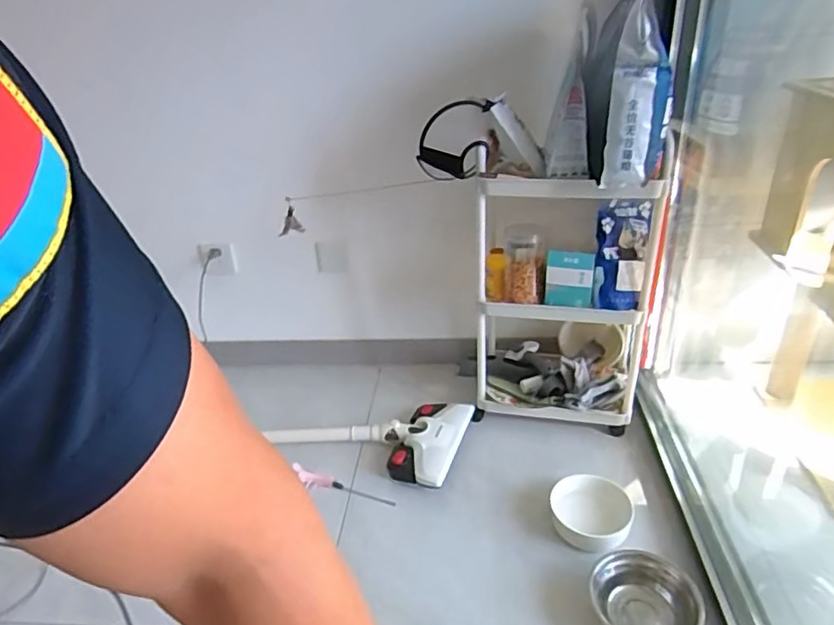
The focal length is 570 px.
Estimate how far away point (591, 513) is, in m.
1.103
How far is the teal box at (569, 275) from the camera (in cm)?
119.7
